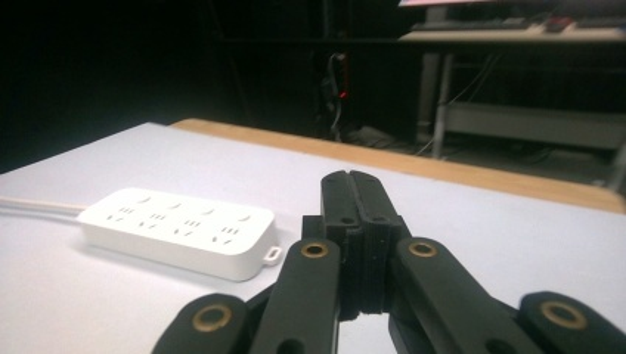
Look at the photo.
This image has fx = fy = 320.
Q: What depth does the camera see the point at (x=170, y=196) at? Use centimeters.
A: 35.6 cm
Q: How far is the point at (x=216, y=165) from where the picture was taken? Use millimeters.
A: 491 mm
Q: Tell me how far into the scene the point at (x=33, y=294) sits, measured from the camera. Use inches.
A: 11.0 in
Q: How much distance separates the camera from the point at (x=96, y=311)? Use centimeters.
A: 26.1 cm
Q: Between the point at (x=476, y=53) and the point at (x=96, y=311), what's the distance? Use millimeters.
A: 1156 mm
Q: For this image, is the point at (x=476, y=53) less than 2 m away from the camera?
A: yes
